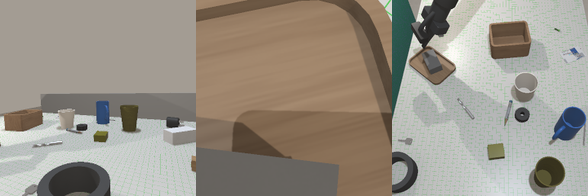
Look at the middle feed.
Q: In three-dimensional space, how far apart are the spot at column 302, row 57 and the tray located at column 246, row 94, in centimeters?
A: I get 1.9 centimeters.
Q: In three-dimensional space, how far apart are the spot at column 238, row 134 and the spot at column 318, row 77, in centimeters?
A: I get 2.7 centimeters.
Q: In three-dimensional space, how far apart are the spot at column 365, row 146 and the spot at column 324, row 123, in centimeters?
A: I get 1.3 centimeters.
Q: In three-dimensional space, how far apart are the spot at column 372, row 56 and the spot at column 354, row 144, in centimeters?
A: I get 2.6 centimeters.
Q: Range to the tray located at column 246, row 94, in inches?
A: Depth: 5.7 inches.
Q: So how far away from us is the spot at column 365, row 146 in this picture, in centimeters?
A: 14.6 centimeters.
